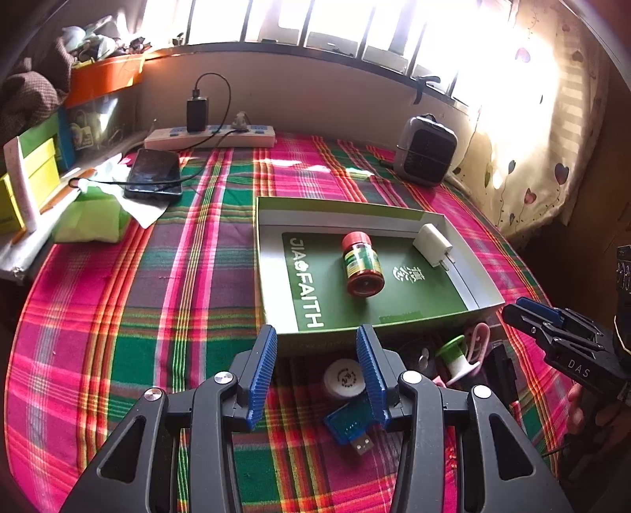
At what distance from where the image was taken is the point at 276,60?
395mm

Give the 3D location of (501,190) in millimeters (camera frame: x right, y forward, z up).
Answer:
(524, 509, 220)

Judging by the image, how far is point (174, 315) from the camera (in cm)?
16.1

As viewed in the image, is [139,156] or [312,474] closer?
[312,474]

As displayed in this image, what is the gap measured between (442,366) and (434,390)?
0.427 ft

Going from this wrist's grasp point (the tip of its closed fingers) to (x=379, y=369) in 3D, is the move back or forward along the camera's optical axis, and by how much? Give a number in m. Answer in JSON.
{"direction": "back", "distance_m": 0.048}

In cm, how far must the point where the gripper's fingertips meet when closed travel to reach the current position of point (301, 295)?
6.8

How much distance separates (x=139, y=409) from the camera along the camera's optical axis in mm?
53

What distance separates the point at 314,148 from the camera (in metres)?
0.455

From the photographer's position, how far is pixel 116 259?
17.8 cm

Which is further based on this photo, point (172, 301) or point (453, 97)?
point (453, 97)

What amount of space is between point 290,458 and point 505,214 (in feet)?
2.384

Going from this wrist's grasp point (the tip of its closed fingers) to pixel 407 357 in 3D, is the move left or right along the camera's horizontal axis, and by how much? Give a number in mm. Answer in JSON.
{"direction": "right", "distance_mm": 66}

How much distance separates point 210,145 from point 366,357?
43.6 centimetres

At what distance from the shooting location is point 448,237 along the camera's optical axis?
0.284 m

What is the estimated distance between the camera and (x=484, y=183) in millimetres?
554

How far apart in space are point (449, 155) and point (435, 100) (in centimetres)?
25.5

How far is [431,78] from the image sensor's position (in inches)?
16.88

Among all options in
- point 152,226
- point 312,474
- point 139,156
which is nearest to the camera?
point 312,474

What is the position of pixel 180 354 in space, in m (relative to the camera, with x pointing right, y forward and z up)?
(-0.093, 0.143, -0.060)

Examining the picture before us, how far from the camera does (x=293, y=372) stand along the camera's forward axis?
0.508 feet

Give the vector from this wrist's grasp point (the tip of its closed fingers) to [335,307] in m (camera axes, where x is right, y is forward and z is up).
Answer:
(0.017, 0.065, 0.003)

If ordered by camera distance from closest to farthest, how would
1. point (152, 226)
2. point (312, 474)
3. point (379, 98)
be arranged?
point (312, 474) → point (152, 226) → point (379, 98)

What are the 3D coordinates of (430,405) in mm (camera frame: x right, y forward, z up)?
(36, 61, -43)

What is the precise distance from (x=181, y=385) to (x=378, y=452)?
0.137 metres

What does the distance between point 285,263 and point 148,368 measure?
14.5cm

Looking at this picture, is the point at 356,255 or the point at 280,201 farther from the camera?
the point at 280,201
